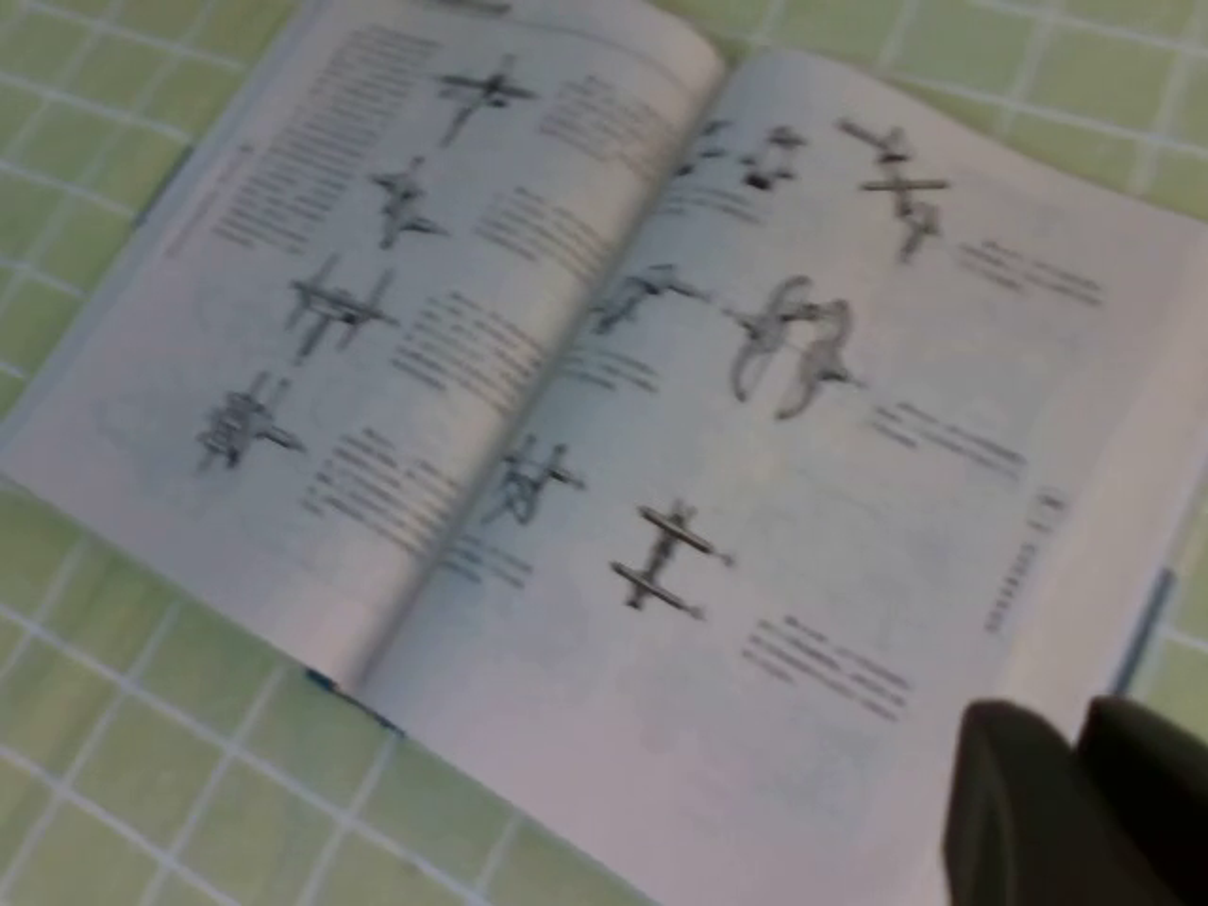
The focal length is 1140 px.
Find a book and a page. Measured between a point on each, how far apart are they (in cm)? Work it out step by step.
Book: pixel (672, 419), depth ≈ 35.9 cm
Page: pixel (761, 538), depth ≈ 34.6 cm
Difference in the image plane ≈ 4.5 cm
Depth difference = 35.9 - 34.6 = 1.3 cm
Straight-line distance = sqrt(difference in the image plane^2 + depth difference^2) = sqrt(4.5^2 + 1.3^2) = 4.7 cm
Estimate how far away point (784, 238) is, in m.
0.38
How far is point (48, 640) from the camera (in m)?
0.41
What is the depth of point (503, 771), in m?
0.33
